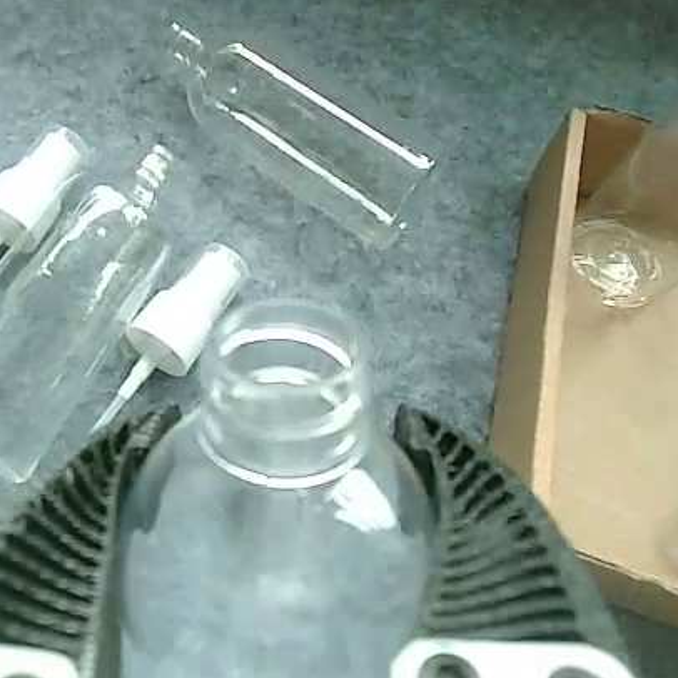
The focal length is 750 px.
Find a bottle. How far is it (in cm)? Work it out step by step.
Position in the image: (351, 171)
Endpoints: (169, 48), (405, 204)
Apparent span = sqrt((405 - 169)^2 + (204 - 48)^2) = 283 px
Actual span ≈ 11.6 cm
Depth = focal length * actual span / apparent span = 750 * 11.6 / 283 = 30.7 cm
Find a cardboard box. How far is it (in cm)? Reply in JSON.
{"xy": [657, 456], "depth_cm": 24.5}
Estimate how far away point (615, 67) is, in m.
0.337
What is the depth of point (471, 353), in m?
0.256
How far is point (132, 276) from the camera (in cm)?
25.4
